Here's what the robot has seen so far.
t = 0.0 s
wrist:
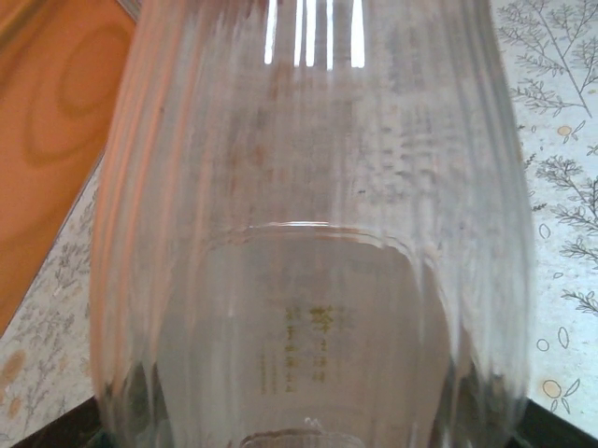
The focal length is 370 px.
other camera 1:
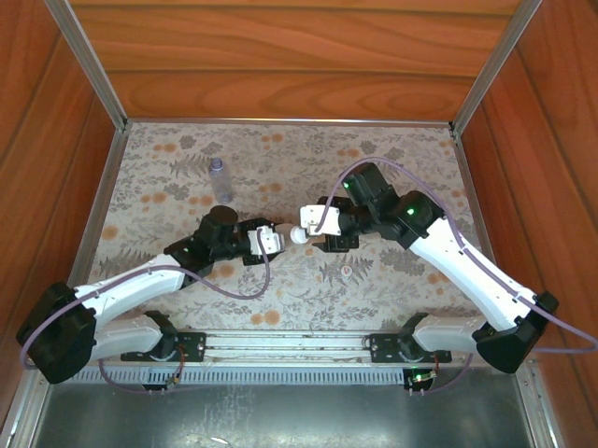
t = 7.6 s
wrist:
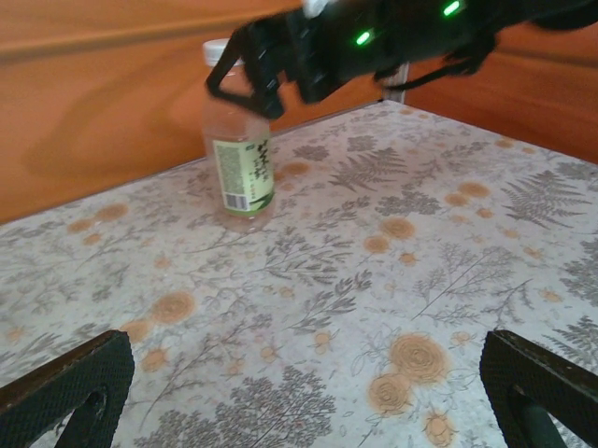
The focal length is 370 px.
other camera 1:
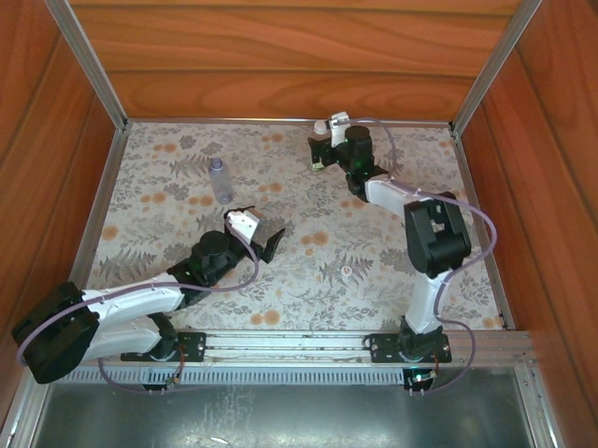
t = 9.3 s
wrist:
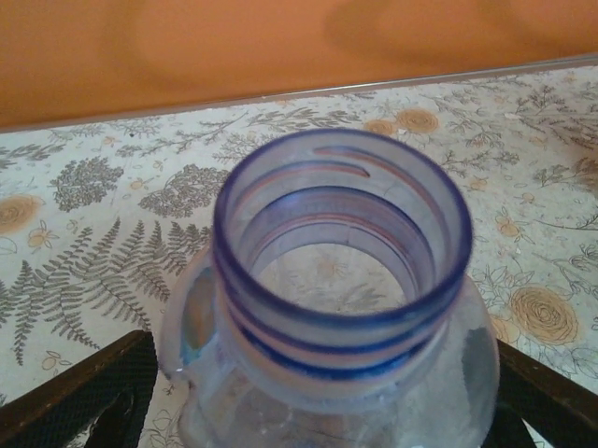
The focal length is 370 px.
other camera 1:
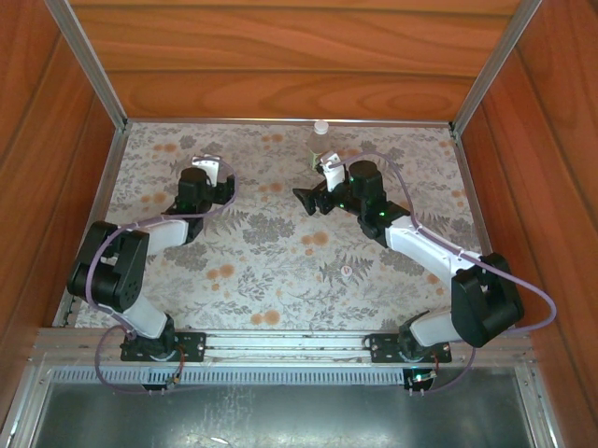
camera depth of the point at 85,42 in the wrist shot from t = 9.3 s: 34 cm
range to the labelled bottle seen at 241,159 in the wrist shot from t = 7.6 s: 36 cm
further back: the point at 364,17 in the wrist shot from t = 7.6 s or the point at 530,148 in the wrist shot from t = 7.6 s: The point at 530,148 in the wrist shot from t = 7.6 s
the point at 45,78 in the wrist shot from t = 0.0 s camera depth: 57 cm
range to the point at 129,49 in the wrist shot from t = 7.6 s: 49 cm
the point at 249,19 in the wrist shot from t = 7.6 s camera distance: 58 cm
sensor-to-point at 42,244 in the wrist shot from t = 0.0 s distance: 55 cm
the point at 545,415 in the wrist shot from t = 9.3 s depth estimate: 7 cm
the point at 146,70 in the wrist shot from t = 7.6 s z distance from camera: 52 cm
